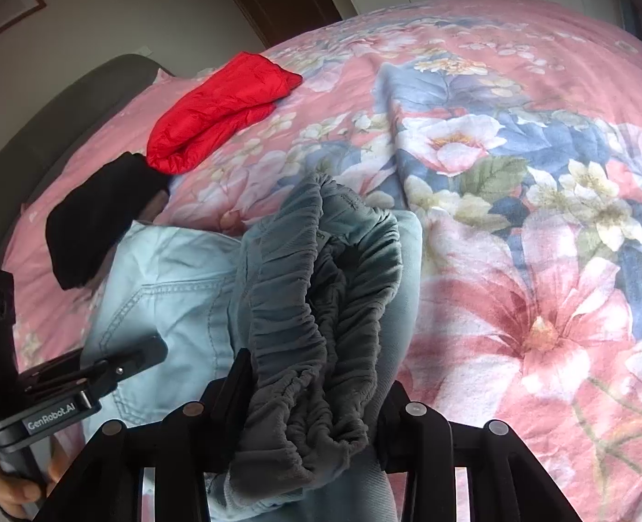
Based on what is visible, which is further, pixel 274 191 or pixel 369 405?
pixel 274 191

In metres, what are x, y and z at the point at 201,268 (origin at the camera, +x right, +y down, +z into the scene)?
(-0.080, 0.004, 0.181)

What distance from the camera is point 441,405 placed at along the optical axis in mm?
101

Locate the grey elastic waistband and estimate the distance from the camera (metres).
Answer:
(328, 317), 0.109 metres

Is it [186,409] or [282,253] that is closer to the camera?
[186,409]

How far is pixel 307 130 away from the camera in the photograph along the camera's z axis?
28.3cm

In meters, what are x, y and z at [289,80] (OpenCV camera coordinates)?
(-0.041, -0.259, 0.347)

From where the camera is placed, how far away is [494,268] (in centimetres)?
11.9

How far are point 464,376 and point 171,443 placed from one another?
0.110m

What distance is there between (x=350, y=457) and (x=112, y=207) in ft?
1.368

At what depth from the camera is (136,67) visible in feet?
3.190

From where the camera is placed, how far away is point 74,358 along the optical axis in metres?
0.150

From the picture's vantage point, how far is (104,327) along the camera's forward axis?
165mm

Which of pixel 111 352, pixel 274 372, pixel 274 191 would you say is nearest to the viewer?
pixel 274 372

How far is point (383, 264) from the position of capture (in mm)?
118

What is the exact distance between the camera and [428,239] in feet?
0.478

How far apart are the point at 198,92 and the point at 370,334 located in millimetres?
458

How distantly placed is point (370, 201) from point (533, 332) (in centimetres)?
12.7
